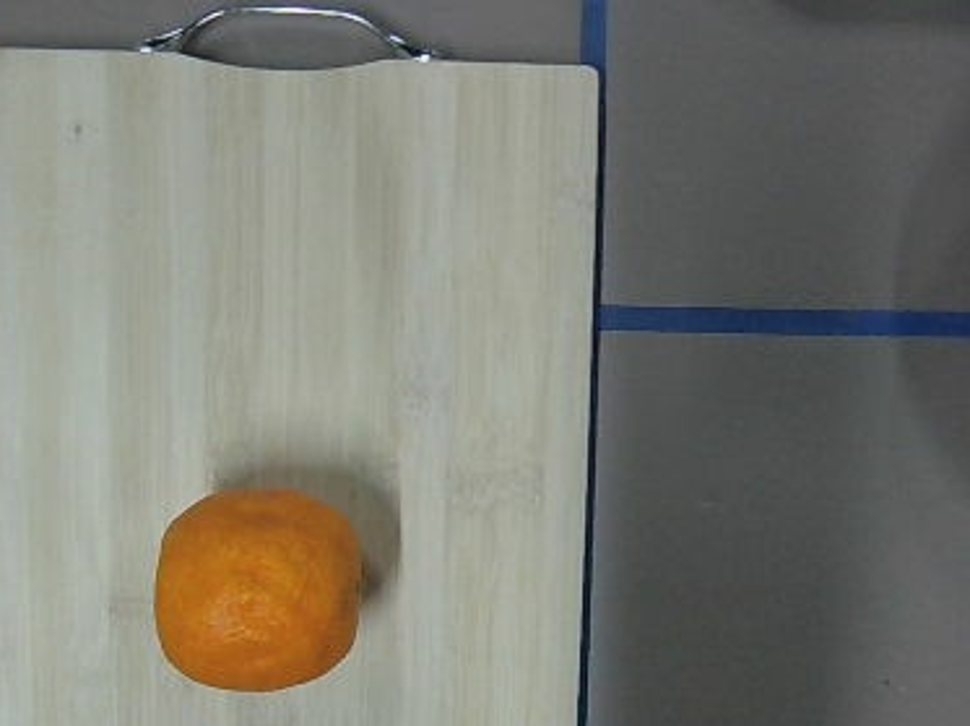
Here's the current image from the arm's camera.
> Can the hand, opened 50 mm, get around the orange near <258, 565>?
No.
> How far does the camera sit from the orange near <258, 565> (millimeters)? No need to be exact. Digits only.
419
